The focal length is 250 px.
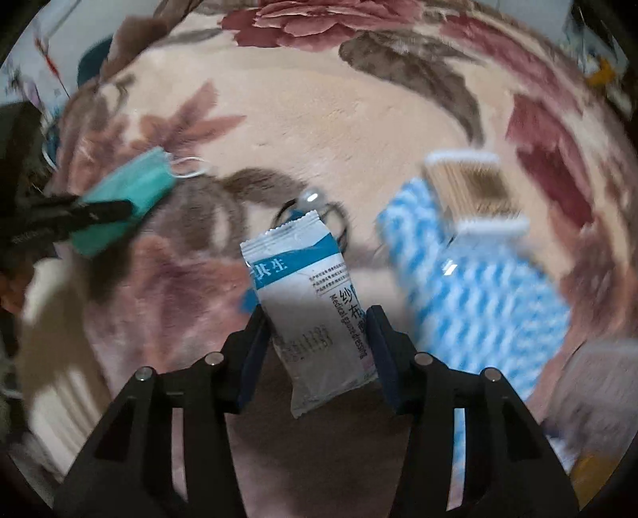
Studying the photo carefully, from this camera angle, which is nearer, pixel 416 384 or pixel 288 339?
pixel 416 384

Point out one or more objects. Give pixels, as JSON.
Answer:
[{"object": "key ring", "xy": [303, 207]}]

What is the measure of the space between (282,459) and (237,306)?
10.8cm

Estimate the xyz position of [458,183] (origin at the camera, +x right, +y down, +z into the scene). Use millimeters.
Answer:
(97, -48, 142)

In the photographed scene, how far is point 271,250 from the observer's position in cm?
11.6

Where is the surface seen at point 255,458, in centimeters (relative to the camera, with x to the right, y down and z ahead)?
(-3.7, 12.6, 10.9)

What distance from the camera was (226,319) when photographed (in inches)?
6.16

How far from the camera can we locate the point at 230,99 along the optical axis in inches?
9.14

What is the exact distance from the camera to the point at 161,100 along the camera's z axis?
0.247 metres

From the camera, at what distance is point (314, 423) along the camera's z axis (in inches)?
4.75

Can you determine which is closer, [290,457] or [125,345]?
[290,457]

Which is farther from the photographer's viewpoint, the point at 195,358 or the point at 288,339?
the point at 195,358

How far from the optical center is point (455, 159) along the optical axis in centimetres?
14.9

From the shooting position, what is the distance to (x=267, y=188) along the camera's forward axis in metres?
0.189

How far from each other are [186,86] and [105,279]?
0.918 feet

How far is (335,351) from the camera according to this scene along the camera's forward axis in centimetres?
11.7

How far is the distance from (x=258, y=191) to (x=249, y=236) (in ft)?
0.127

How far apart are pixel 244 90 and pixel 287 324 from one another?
263 millimetres
